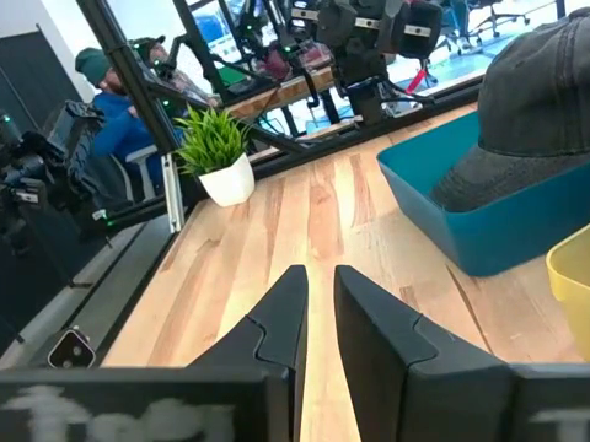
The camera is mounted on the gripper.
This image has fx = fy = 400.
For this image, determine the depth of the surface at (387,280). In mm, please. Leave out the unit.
361
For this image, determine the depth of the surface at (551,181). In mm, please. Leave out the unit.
282
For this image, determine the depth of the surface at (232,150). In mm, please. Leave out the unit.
647
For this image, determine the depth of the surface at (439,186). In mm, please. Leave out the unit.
402
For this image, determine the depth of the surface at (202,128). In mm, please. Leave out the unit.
634
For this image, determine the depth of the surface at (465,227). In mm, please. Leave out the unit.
293
